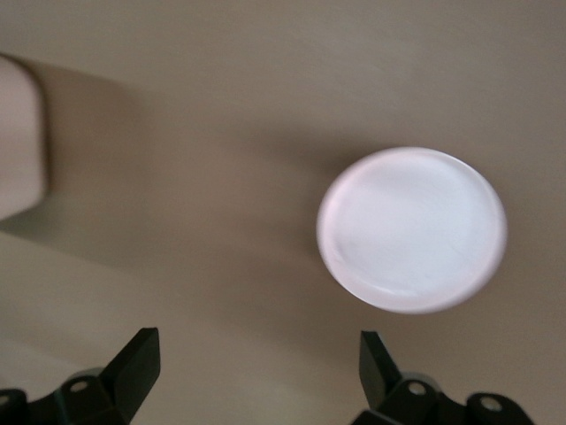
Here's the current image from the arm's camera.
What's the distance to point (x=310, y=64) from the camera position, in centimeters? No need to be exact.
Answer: approx. 35 centimeters
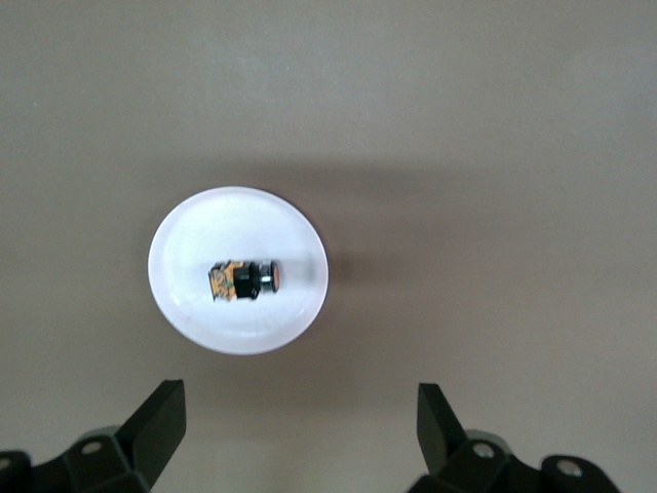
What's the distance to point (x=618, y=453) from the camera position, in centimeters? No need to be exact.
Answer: approx. 51 centimeters
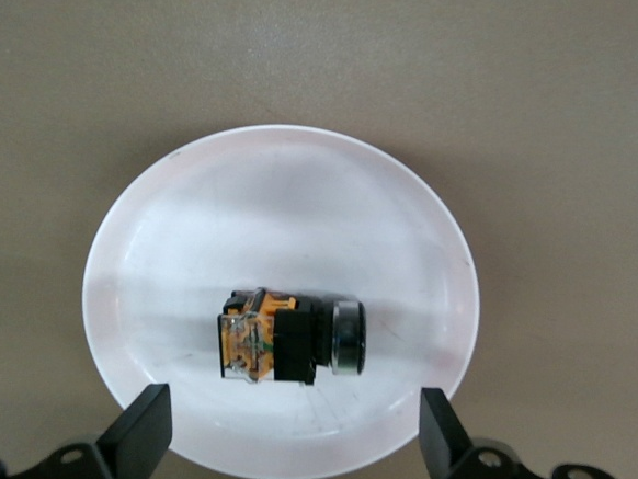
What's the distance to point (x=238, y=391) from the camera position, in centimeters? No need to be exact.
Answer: approx. 23 centimeters
